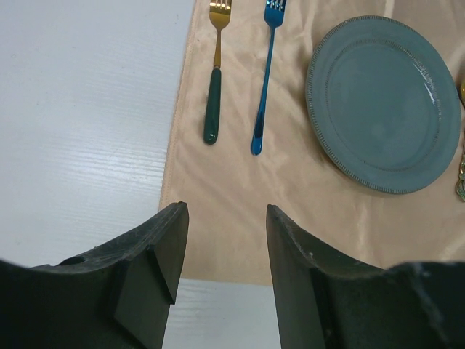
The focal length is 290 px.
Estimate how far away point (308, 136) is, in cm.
32.4
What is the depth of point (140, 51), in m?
0.292
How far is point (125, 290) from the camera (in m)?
0.068
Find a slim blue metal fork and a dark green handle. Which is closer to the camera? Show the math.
Slim blue metal fork: at (272, 17), depth ≈ 32.9 cm
Dark green handle: at (212, 115), depth ≈ 29.2 cm
Compare the depths: 29.2 < 32.9
Closer: dark green handle
